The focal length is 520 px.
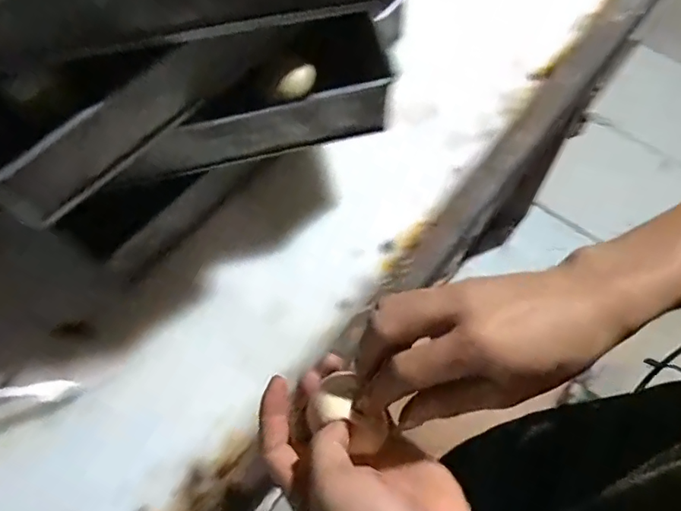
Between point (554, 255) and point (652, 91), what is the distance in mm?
843

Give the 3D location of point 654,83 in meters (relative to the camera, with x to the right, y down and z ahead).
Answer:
(1.071, -0.586, 1.755)

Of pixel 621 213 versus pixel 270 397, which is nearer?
pixel 270 397

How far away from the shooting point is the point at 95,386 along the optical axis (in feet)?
1.43

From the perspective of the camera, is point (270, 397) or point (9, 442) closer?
point (270, 397)

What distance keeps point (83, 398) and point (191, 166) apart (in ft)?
0.71

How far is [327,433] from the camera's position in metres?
0.27

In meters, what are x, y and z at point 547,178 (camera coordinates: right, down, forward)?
(0.612, -0.228, 1.522)

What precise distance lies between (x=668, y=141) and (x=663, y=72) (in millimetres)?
393

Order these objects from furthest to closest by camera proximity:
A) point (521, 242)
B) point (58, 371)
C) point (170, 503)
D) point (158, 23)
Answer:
point (521, 242)
point (58, 371)
point (170, 503)
point (158, 23)

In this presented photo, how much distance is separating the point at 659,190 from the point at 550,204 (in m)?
0.29

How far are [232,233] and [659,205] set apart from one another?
1411 mm

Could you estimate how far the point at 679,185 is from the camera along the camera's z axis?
1432 mm

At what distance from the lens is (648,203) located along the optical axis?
1.46 metres

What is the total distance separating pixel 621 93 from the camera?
184.3cm

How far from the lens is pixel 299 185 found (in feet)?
1.57

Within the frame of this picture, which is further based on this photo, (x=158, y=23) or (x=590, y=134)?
(x=590, y=134)

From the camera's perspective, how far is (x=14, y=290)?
1.467ft

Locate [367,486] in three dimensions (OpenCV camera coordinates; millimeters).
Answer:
(12, 106, 237)

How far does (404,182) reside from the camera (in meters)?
0.50

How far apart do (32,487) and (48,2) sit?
341 mm

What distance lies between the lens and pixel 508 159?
51.1 cm

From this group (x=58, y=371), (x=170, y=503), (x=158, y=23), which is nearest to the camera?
(x=158, y=23)
